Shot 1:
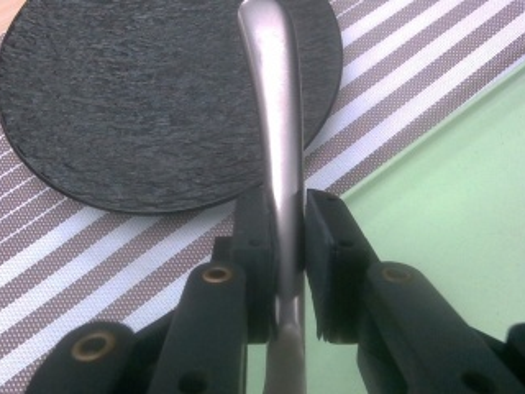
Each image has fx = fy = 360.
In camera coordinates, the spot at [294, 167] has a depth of 3.8 inches.
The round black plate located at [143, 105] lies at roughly 8.5 inches from the camera.
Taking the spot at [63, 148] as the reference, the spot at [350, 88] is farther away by 1.2 inches.
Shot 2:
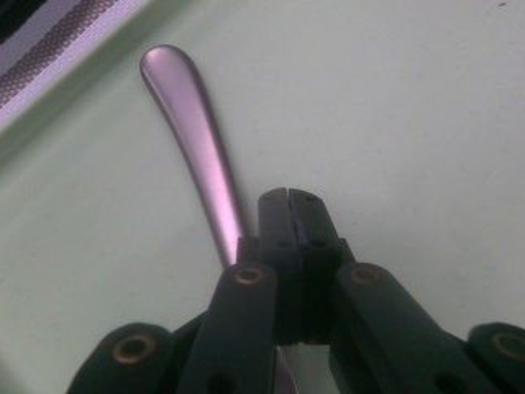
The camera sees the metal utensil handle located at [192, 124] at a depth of 4.8 inches.
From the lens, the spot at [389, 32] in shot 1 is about 9.6 inches away.
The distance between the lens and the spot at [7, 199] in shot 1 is 8.0 inches.
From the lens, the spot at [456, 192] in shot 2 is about 4.7 inches away.
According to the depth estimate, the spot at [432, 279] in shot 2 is 4.5 inches from the camera.
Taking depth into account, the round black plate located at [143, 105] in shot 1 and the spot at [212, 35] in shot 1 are 2.6 inches apart.
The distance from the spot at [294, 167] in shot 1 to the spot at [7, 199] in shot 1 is 7.5 inches.
